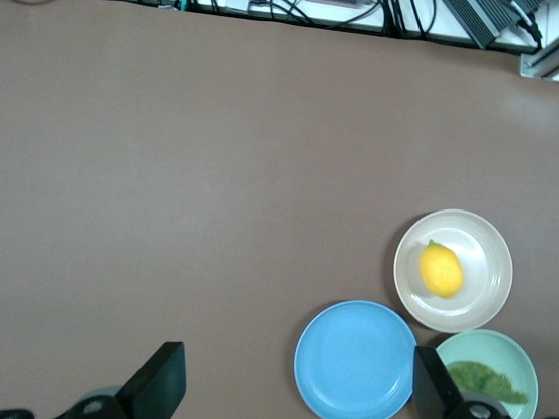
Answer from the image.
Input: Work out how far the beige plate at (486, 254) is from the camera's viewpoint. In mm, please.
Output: 647
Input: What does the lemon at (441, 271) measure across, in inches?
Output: 3.0
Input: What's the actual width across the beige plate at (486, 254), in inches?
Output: 7.8
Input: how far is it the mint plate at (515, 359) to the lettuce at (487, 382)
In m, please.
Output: 0.060
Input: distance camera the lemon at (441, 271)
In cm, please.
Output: 58.2
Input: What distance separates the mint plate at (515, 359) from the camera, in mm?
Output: 636
